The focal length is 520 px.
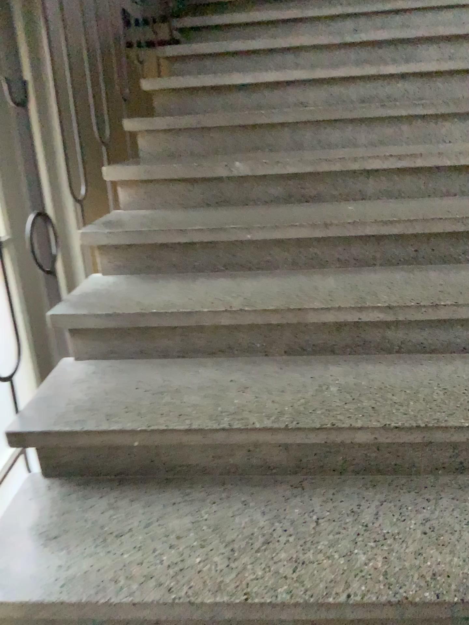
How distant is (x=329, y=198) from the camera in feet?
6.13

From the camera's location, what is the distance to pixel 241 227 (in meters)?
1.71

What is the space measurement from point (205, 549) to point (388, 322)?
30.0 inches

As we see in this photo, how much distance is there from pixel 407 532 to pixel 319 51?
2.32 m

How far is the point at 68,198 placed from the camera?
7.59 feet

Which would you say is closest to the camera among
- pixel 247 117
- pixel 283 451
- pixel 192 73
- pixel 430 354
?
pixel 283 451

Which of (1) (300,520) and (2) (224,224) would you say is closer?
(1) (300,520)

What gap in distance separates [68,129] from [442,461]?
210cm

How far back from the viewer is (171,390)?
1.32 metres

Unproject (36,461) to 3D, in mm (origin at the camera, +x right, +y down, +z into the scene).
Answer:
(-484, 383, 1279)

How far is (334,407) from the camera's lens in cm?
121

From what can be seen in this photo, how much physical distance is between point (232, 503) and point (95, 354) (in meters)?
0.59

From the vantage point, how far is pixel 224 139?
214 centimetres

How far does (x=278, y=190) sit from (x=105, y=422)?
3.54ft

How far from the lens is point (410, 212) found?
167 cm

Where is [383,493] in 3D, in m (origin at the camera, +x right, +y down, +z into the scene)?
(0.34, 0.42, 1.16)

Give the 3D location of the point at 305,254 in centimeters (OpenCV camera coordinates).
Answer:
(23, -17, 166)

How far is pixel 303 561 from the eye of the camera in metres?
1.00

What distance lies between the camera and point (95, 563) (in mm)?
1022

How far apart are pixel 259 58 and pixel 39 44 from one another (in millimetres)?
1074

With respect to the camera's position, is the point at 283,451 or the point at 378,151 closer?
the point at 283,451

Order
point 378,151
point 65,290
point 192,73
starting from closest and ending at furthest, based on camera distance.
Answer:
1. point 65,290
2. point 378,151
3. point 192,73

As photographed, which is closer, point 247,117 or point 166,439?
point 166,439
